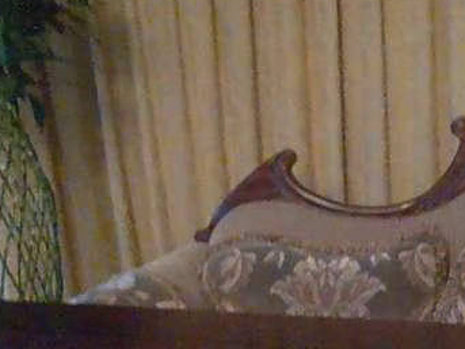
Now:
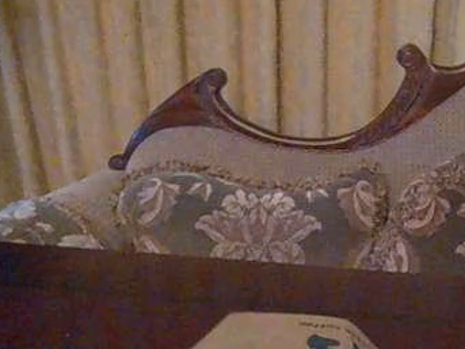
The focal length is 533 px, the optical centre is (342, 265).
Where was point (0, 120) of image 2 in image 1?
[104, 203]
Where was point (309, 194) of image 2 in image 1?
[373, 258]
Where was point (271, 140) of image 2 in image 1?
[338, 210]
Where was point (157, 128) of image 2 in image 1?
[237, 204]
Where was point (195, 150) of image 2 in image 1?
[270, 222]
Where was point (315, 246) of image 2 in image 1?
[380, 306]
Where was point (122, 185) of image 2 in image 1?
[206, 256]
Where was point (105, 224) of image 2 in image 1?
[192, 291]
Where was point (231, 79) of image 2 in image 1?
[301, 157]
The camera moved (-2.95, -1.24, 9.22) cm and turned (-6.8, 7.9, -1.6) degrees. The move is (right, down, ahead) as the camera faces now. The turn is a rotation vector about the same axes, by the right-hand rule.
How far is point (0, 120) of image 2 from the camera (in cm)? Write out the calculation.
In image 1: (104, 203)
Lens distortion: small
Corrected for the turn = (104, 203) rotated by (6.8, -7.9, 1.6) degrees = (5, 122)
Shift in x = 5 − 0 = 5 px, too small to triangulate
Estimated depth ≈ 215.6 cm
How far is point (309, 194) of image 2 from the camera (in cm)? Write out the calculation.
In image 1: (373, 258)
Lens distortion: small
Corrected for the turn = (373, 258) rotated by (6.8, -7.9, 1.6) degrees = (300, 194)
Shift in x = 300 − 309 = -9 px, too small to triangulate
Estimated depth ≈ 135.7 cm
